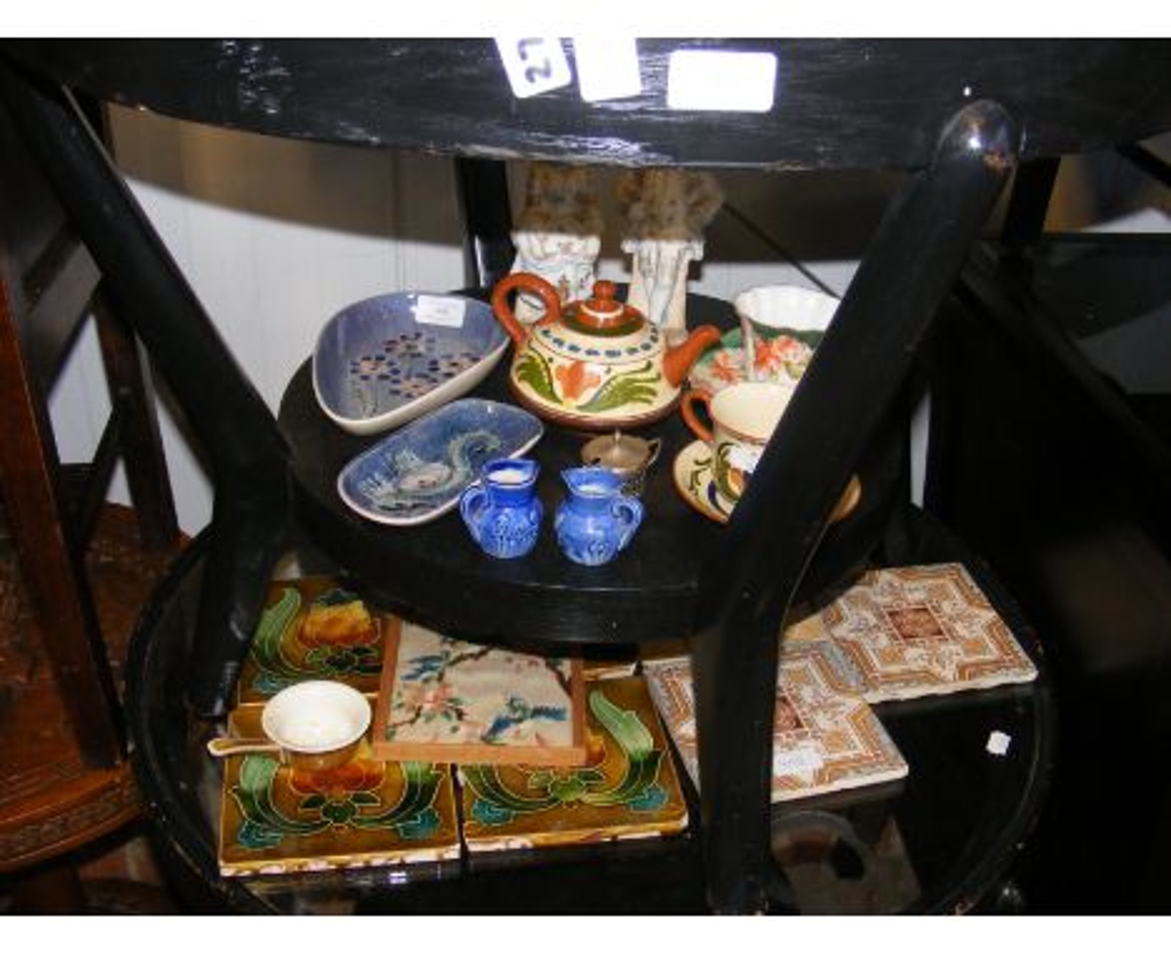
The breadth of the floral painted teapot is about 0.17 m.
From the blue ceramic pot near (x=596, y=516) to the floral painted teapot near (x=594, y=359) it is 0.20 m.
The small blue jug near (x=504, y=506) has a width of 0.07 m.
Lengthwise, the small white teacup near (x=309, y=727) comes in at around 0.14 m.
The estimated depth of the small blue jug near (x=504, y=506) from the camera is 1.71 m.
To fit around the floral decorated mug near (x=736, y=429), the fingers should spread 0.09 m.
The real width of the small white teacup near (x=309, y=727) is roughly 0.08 m.
